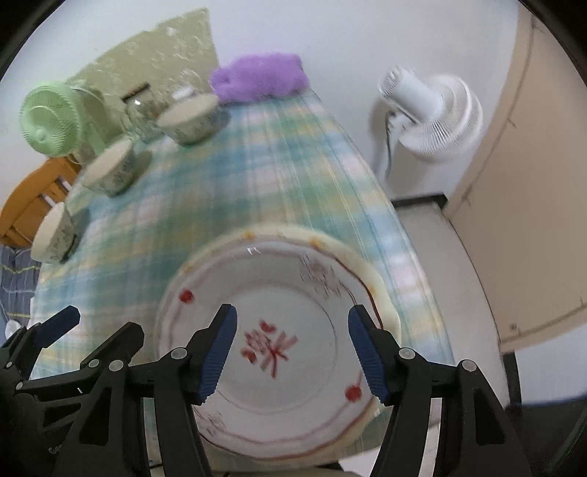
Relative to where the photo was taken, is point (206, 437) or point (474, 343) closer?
point (206, 437)

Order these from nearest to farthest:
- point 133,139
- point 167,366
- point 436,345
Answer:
point 167,366 → point 436,345 → point 133,139

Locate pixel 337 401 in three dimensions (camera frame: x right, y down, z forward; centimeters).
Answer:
(3.2, 10.6, 13.2)

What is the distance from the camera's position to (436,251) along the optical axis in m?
0.997

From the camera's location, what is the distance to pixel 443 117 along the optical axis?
15.01 inches

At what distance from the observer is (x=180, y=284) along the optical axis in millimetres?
182

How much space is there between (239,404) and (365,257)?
18.5cm

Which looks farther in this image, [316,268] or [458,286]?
[458,286]

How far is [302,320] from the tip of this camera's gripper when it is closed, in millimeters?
56

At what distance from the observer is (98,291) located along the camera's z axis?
0.233 m

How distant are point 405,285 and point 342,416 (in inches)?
5.74

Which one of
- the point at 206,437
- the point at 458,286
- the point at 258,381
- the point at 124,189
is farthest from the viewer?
the point at 458,286

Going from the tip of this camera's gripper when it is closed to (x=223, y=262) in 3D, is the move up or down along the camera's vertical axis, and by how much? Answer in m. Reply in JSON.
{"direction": "up", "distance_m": 0.027}

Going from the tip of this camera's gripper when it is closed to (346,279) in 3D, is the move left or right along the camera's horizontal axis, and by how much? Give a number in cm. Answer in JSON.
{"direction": "right", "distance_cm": 4.3}

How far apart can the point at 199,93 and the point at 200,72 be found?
2.51 inches

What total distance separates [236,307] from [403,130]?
0.590 m

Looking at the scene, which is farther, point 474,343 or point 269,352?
point 474,343

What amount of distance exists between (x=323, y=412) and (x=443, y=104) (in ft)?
2.093

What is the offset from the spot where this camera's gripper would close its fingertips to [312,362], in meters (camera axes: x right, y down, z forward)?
(0.015, 0.051, 0.033)

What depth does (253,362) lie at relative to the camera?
0.166m

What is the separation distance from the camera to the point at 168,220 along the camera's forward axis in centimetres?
28.0

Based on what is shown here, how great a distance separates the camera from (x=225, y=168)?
0.319m

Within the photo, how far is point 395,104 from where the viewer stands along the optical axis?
42.0 cm

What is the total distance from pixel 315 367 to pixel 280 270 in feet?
0.280

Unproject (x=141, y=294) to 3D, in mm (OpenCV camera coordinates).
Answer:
(-183, 52, 228)

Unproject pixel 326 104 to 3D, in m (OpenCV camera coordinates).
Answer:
(0.102, -0.432, 0.560)

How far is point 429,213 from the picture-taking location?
1107 millimetres
